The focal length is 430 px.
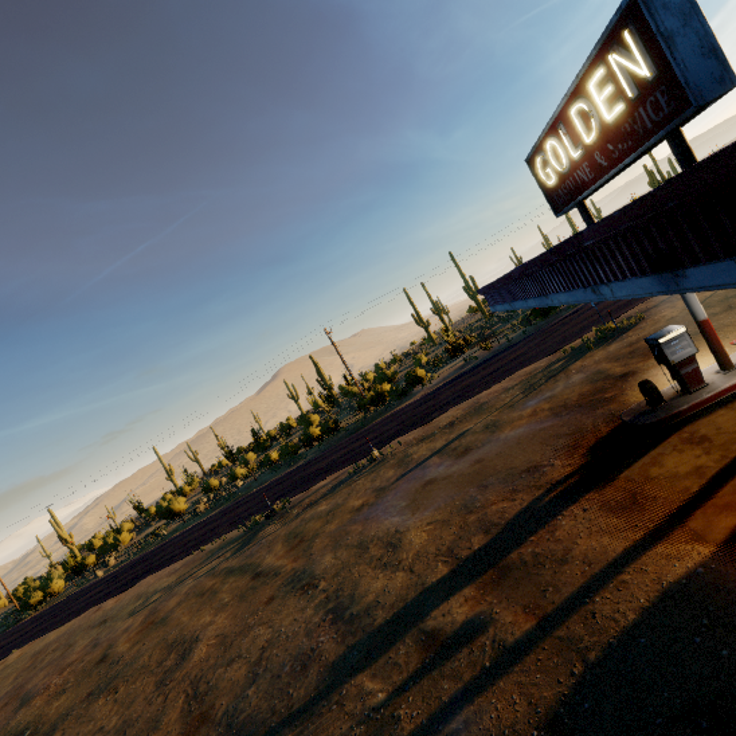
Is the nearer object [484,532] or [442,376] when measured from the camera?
[484,532]

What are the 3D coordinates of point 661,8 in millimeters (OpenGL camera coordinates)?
(3229, 3949, -4491)

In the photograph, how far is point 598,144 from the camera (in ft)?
22.3

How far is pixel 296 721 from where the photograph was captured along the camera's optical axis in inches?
300

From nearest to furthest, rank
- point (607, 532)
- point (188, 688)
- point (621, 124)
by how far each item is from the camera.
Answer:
point (621, 124)
point (607, 532)
point (188, 688)

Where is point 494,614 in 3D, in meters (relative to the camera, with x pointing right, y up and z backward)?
(2.12, -4.10, -7.15)

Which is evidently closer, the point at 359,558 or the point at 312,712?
the point at 312,712

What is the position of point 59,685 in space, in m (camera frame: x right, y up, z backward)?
(-11.57, -11.95, -17.03)

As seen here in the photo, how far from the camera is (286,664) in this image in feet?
30.8

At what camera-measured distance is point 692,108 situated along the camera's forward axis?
15.2 feet

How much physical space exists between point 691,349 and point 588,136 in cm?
574

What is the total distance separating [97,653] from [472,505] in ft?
56.1

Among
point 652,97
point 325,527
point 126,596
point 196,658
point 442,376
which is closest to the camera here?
point 652,97

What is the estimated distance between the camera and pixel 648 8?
451 cm

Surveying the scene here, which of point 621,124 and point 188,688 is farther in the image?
point 188,688

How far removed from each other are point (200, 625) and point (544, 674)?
12.4 m

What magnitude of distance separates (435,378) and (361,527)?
1987cm

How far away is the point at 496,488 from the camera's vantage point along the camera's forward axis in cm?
1135

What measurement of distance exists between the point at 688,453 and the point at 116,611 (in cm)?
2586

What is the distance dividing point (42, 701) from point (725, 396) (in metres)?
24.0

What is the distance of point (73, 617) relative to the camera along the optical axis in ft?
88.4

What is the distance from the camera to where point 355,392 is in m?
57.9

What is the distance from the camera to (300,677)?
869 cm
